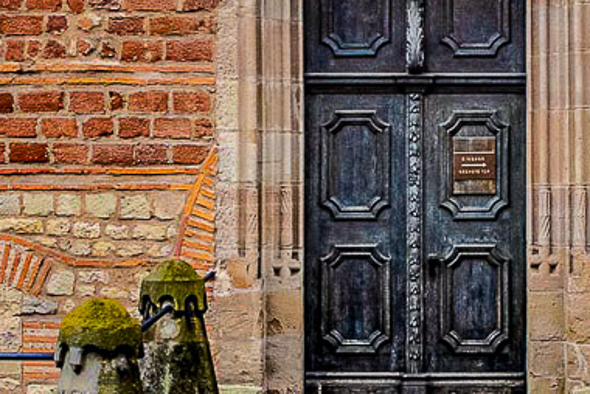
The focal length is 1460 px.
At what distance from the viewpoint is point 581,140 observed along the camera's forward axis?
859cm

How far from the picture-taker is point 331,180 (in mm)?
9087

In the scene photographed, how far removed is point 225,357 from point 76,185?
136cm

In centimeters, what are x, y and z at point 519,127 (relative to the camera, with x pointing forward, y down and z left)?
(895, -43, -138)

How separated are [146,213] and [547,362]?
8.41 feet

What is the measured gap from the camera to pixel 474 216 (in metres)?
8.97

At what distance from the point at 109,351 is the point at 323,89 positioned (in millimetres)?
3483

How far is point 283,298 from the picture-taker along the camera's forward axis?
8911 millimetres

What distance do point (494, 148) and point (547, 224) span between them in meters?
0.60

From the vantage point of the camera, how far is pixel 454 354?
9028 millimetres

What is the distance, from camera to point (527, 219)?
8898 mm

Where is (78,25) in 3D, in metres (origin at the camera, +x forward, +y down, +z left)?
(8.87, -1.03, 1.29)

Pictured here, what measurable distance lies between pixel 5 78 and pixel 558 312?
3.60m

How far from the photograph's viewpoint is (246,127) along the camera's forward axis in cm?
871

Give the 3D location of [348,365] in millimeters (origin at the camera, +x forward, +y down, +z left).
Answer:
(9096, 1045, -333)

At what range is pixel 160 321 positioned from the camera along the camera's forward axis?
306 inches

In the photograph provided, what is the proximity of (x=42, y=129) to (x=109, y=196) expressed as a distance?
570 millimetres

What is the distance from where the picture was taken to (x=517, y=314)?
29.4ft
